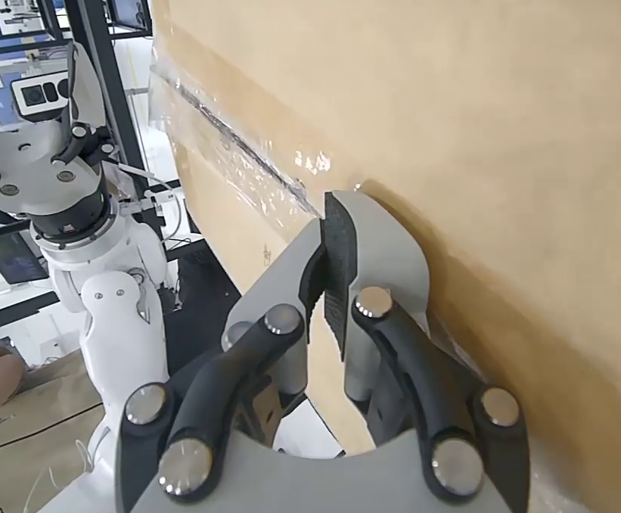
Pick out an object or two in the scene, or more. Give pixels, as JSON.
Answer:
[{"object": "cardboard", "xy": [507, 67]}]

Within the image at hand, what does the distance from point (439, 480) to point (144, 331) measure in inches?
15.90

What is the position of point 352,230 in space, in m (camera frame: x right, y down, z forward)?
(0.011, -0.006, 0.097)

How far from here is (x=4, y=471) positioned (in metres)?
0.771

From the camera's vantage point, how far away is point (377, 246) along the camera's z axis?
0.094m

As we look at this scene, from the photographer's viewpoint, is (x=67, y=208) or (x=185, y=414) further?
(x=67, y=208)

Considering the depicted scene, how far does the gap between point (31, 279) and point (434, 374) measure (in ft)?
5.110

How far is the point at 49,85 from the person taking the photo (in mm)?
306

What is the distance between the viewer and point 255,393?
0.267ft

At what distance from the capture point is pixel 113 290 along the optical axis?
375 millimetres

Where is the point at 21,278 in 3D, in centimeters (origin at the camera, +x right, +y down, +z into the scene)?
(-94.3, 7.5, 127.3)

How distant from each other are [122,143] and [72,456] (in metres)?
0.586

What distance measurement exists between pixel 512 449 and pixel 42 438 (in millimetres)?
942

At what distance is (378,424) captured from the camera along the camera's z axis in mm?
90

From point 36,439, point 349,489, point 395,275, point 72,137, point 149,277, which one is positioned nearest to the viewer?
point 349,489

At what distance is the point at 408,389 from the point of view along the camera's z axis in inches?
2.81

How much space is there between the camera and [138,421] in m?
0.072

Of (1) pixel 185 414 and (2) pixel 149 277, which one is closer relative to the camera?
(1) pixel 185 414
